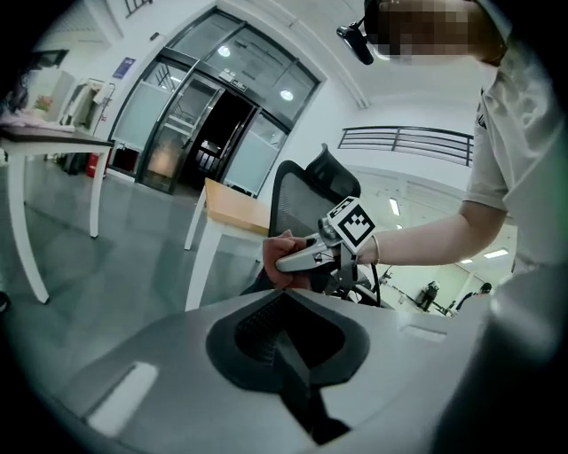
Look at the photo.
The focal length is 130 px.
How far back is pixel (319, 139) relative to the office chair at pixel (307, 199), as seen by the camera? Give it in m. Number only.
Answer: 2.554
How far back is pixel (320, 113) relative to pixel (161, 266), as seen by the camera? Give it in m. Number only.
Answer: 1.927
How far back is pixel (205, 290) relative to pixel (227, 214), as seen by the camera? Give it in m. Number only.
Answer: 0.497
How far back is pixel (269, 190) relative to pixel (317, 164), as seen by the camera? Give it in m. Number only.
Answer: 2.516
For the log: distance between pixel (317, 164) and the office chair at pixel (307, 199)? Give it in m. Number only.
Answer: 0.129
